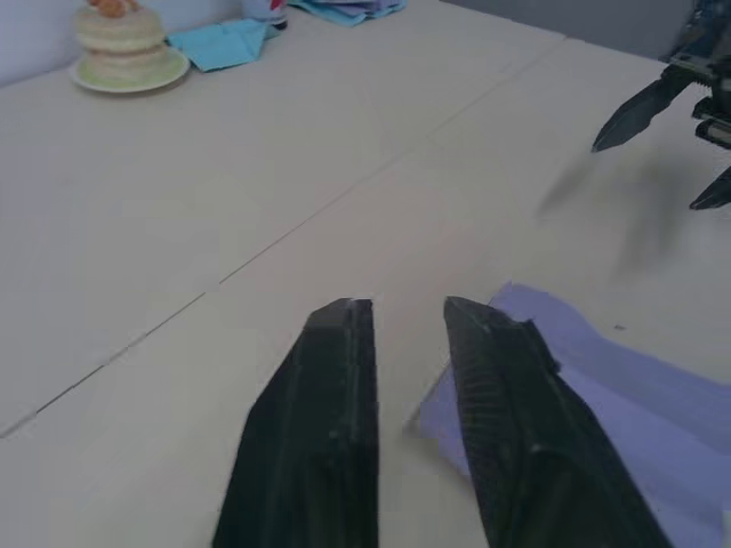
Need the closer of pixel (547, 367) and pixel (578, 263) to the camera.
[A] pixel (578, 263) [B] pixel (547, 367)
B
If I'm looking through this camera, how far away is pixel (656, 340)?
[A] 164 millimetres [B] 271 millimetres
B
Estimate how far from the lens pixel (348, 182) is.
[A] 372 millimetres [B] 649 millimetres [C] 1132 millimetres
A
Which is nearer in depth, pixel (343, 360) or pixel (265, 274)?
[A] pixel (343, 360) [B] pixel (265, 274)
A
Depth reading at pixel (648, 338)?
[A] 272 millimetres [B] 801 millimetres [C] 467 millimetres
A
